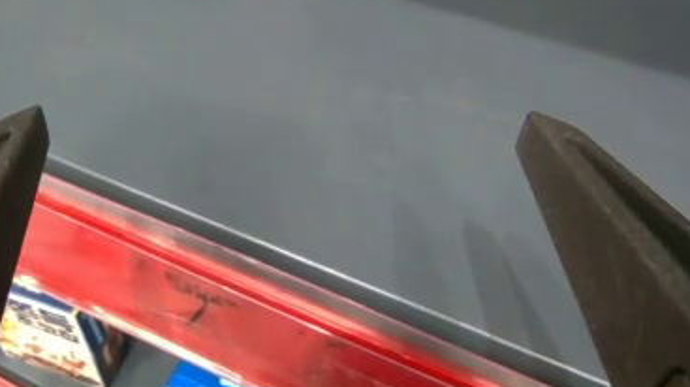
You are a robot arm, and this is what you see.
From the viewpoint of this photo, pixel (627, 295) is five inches away.
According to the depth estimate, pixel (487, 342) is nine inches from the camera.
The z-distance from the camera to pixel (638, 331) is five inches.
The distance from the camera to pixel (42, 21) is thirteen inches.
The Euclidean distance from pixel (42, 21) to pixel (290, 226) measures eight inches.
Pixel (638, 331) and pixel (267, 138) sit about eight inches from each other.
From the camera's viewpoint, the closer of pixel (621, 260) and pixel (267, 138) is pixel (621, 260).
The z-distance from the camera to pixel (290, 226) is eleven inches.
